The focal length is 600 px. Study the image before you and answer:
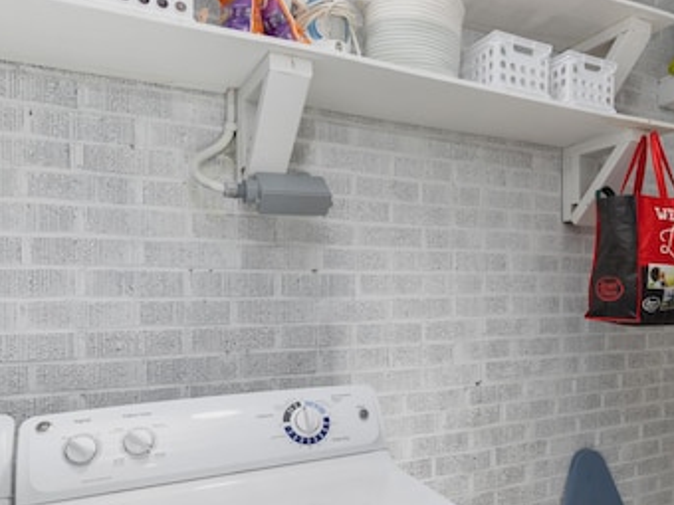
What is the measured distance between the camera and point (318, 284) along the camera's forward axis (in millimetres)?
1678

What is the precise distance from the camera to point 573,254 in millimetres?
2032

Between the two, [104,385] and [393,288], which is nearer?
[104,385]

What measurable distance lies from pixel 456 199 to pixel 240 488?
3.53ft

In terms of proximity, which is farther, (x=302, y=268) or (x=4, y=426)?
(x=302, y=268)

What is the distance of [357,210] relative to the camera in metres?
1.74

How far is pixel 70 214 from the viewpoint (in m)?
1.48

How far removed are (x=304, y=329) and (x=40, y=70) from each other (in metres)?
0.85

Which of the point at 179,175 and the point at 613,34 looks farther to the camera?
the point at 613,34

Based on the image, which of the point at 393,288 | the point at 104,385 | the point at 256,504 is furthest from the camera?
the point at 393,288

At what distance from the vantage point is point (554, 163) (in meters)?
2.02

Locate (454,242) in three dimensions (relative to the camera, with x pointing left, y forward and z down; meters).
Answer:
(-0.38, 1.85, -0.03)

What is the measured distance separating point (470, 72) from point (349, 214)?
1.75 ft

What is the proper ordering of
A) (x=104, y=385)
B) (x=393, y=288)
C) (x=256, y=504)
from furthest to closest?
1. (x=393, y=288)
2. (x=104, y=385)
3. (x=256, y=504)

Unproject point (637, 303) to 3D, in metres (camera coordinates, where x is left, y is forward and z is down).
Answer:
(-0.85, 1.58, 0.14)

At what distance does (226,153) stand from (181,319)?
17.2 inches

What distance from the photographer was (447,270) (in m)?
1.84

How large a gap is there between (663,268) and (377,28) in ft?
3.34

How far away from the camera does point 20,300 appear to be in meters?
1.43

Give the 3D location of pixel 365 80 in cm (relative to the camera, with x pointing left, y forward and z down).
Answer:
(-8, 149, -41)

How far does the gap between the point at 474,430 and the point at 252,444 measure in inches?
32.9

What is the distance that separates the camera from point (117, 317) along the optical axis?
150cm

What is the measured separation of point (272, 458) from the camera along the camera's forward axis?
4.27 feet
